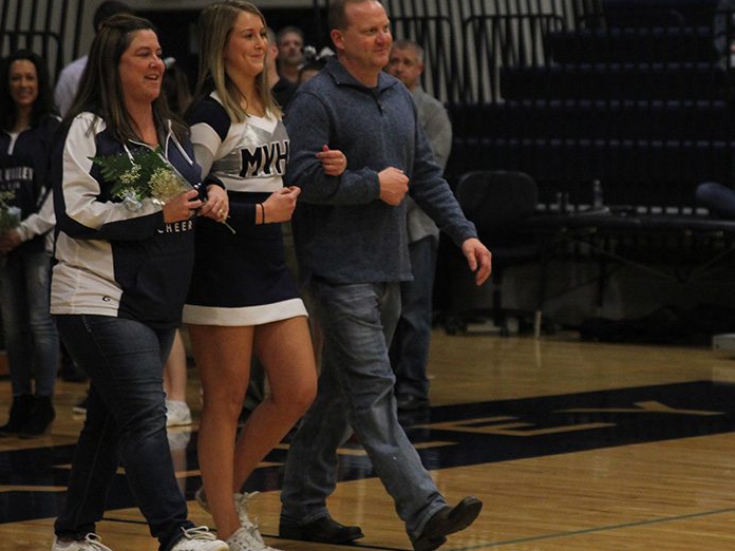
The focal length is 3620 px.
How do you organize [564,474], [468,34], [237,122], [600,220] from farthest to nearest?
[468,34] → [600,220] → [564,474] → [237,122]

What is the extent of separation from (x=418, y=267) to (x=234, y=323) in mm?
7068

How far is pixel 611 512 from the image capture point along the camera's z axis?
1130 cm

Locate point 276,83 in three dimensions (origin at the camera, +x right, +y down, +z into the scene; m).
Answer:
(-0.43, -0.90, 16.94)

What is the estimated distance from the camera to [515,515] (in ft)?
36.7

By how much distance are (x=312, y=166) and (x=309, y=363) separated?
0.53 meters

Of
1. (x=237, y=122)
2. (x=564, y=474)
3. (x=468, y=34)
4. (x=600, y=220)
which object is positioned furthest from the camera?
(x=468, y=34)

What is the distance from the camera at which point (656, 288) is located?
82.5ft

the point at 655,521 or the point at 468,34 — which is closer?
the point at 655,521

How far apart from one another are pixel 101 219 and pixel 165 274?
25 cm

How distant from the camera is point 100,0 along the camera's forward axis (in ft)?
108

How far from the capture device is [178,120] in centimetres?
945

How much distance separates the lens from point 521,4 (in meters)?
30.0

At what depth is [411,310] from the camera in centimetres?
1659

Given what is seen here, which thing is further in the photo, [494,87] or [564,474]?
[494,87]

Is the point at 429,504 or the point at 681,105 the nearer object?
the point at 429,504

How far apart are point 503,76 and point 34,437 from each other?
1224cm

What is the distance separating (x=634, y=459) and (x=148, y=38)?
4.82 m

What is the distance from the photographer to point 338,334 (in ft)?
32.4

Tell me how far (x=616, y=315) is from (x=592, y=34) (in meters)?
2.46

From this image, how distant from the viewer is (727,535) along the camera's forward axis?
34.4 feet

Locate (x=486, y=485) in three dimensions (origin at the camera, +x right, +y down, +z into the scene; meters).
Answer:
(0.41, 0.72, 12.38)

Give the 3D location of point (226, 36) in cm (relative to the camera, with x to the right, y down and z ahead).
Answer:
(-37, -63, 959)
